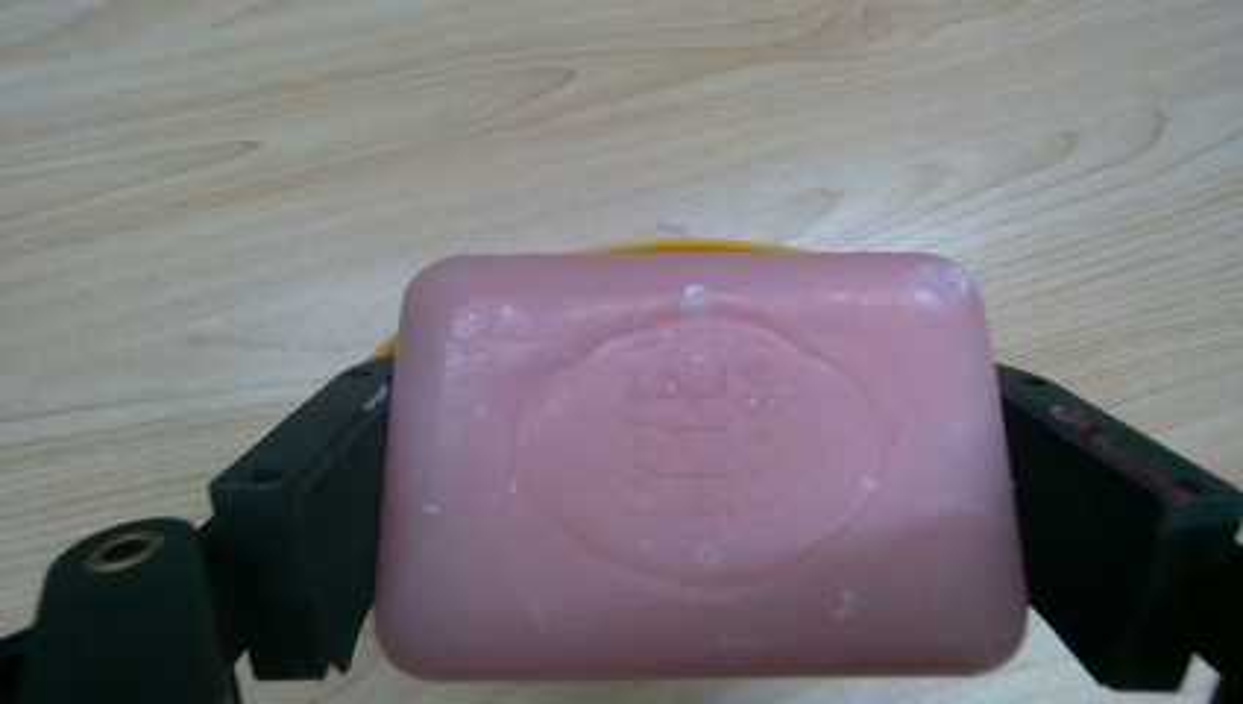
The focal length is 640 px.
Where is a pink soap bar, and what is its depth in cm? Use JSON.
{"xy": [702, 491], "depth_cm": 7.2}
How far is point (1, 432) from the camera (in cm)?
16.3
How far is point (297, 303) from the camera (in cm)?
17.8
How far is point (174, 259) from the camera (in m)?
0.18
